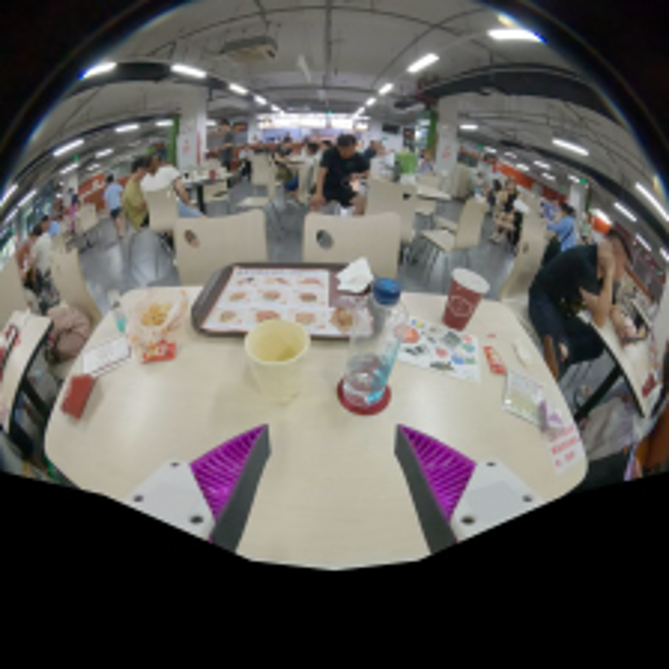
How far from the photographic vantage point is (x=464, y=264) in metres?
2.832

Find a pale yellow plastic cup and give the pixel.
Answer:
[276, 359]

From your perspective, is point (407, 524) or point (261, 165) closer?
point (407, 524)

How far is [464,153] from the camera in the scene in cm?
535.1

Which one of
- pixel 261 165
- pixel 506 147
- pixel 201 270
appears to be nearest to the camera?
pixel 201 270

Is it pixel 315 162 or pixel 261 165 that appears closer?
pixel 315 162

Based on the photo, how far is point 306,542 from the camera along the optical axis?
241 mm

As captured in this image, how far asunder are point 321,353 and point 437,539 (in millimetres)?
431

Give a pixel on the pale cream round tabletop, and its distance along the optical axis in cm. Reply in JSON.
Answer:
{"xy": [300, 479], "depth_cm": 30.9}

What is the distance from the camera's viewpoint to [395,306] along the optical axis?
26.8cm

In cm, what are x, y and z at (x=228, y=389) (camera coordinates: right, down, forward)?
(-18.1, 9.5, 40.6)

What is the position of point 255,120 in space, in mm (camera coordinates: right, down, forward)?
(-2284, -6006, 5200)

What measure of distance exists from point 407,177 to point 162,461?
2.684 metres

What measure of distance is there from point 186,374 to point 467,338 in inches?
23.49

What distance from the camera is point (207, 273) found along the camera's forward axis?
0.841m

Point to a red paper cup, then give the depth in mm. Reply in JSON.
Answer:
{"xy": [464, 297], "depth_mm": 509}

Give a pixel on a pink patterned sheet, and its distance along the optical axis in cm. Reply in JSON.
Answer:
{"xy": [270, 300], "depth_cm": 58.9}

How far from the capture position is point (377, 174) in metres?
2.033

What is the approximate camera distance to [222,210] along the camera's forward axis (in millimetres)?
3492

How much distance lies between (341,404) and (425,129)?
7.778 meters

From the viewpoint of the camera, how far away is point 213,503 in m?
0.071

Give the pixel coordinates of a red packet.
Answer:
(82, 392)
